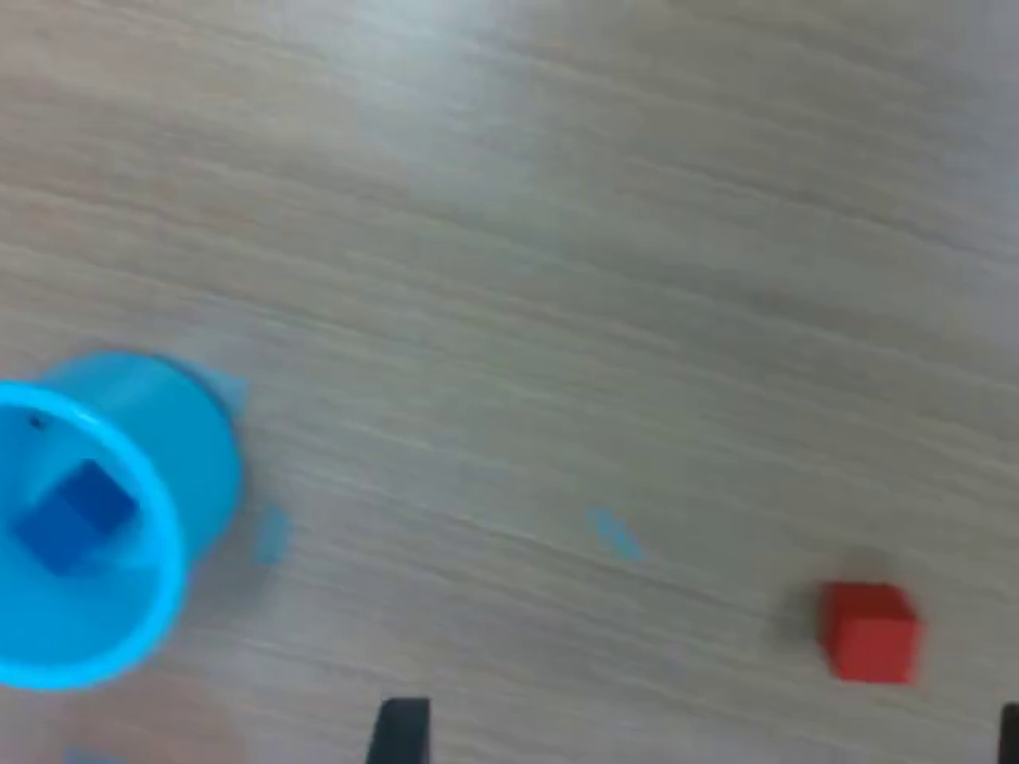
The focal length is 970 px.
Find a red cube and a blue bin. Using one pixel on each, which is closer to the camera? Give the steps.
Red cube: pixel (871, 629), depth ≈ 32.8 cm
Blue bin: pixel (124, 414), depth ≈ 28.7 cm
Depths: 28.7 < 32.8
Closer: blue bin
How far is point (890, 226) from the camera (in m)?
0.31
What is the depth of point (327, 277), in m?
0.33
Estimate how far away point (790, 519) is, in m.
0.35
